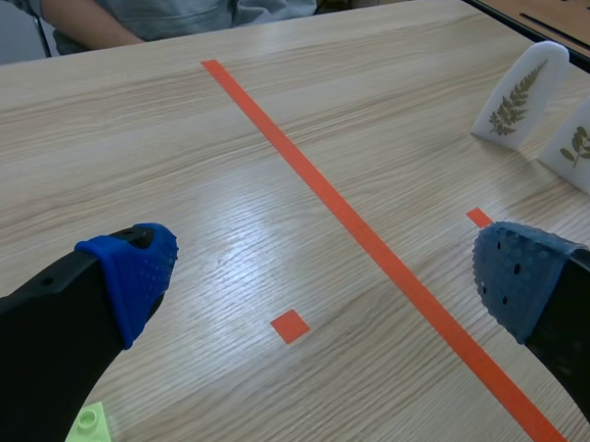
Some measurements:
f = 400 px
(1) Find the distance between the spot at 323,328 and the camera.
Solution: 0.279 m
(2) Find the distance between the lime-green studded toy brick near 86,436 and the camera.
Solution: 0.209 m
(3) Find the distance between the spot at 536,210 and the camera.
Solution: 0.393 m
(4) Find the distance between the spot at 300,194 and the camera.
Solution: 0.358 m
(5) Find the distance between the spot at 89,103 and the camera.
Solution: 0.392 m
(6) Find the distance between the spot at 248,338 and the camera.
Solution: 0.267 m
